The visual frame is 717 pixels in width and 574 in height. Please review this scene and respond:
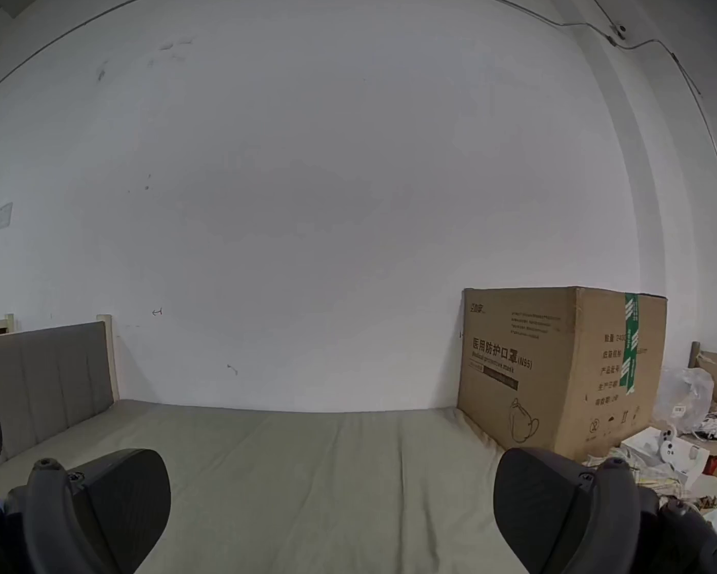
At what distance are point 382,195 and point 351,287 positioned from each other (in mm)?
378

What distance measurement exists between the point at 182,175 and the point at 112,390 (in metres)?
0.977

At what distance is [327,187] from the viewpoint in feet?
3.557

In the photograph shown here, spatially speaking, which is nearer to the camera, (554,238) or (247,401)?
(247,401)

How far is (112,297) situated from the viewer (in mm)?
966

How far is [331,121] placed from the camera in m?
1.090

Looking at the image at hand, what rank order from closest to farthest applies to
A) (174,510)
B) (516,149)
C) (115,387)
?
(174,510) < (115,387) < (516,149)

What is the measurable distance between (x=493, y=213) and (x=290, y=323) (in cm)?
95.0

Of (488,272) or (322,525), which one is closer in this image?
(322,525)

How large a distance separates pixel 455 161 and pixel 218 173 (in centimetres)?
97.1

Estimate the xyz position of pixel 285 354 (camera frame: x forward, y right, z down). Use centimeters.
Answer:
(105.5, -27.3, 25.1)

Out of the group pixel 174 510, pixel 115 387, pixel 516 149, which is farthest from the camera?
pixel 516 149

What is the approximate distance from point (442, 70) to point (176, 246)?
144.4cm

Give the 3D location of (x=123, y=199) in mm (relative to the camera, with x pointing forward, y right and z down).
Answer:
(984, -1025, -421)

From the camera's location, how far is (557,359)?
1.978 ft

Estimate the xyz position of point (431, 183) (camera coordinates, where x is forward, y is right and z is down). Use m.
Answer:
(1.124, 0.297, -0.420)

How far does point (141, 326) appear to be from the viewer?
98.3cm

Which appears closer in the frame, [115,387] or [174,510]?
[174,510]

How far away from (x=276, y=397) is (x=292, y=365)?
146 mm

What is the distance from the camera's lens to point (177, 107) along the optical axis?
1021 millimetres

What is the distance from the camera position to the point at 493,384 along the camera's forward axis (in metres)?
0.883

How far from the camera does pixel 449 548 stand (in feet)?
1.210

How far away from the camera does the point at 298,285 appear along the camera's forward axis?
1067 millimetres
